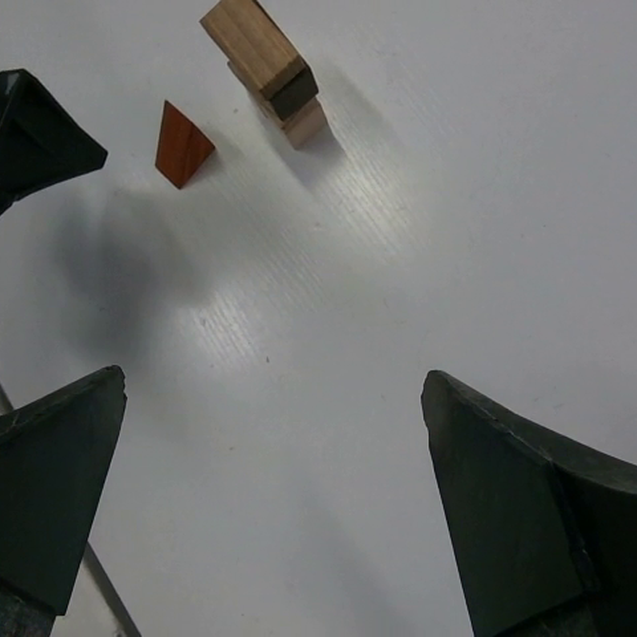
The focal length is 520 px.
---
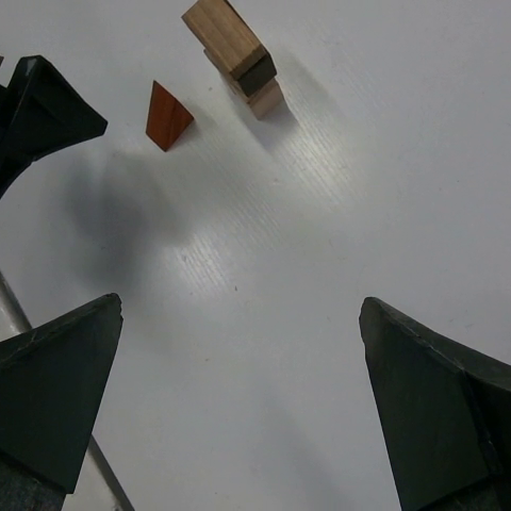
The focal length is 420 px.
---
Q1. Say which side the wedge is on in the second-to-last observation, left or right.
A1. left

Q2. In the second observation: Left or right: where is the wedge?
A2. left

